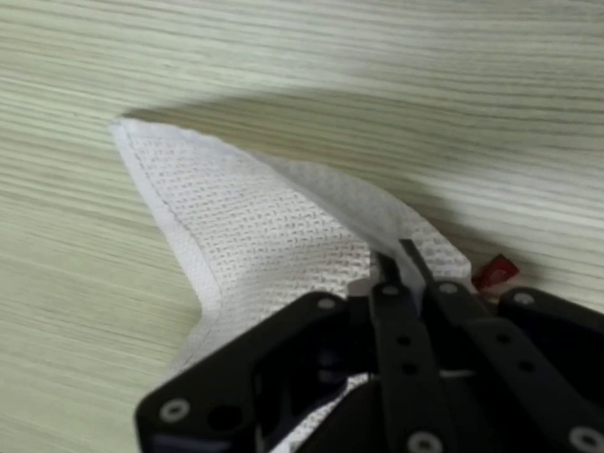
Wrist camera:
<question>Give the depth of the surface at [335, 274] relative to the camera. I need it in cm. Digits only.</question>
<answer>20.9</answer>
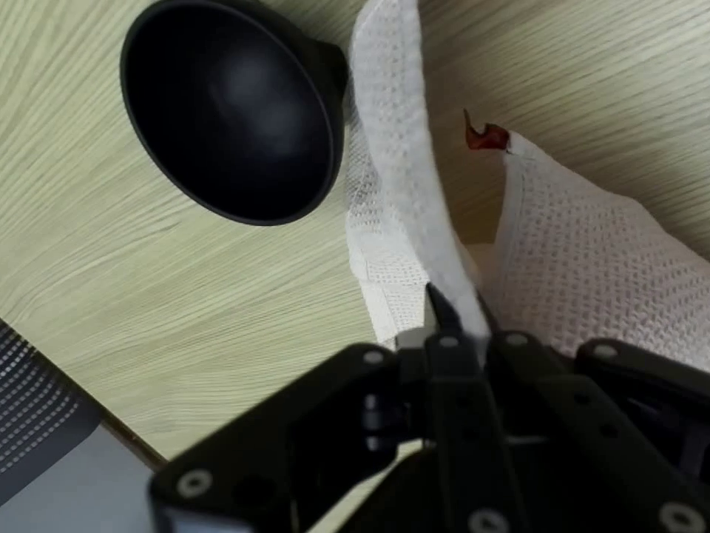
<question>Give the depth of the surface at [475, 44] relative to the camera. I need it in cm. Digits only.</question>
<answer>26.1</answer>
